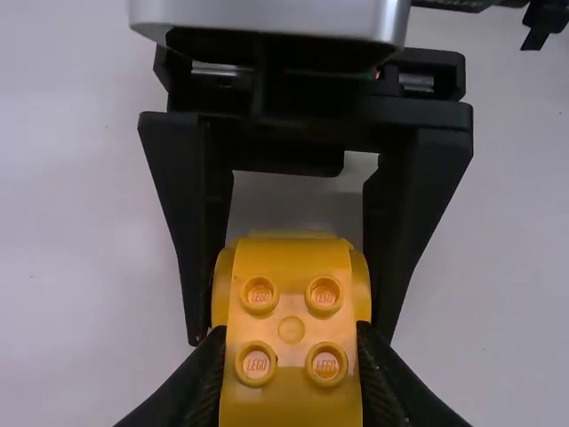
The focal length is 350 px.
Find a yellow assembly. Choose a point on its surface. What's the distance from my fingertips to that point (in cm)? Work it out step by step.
Where the fingertips would meet: pixel (293, 343), depth ~ 9.5 cm
Yellow assembly: pixel (291, 391), depth ~ 7.9 cm
Forward = object depth - fingertip depth = 7.9 - 9.5 = -1.6 cm
Right of the fingertips ~ -0.1 cm
Down from the fingertips ~ 0.5 cm
Straight-line distance = sqrt(forward**2 + right**2 + down**2) = sqrt((-1.6)**2 + (-0.1)**2 + 0.5**2) = 1.7 cm
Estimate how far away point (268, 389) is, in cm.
7.9
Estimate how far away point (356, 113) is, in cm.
10.2
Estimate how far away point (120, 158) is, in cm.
18.6
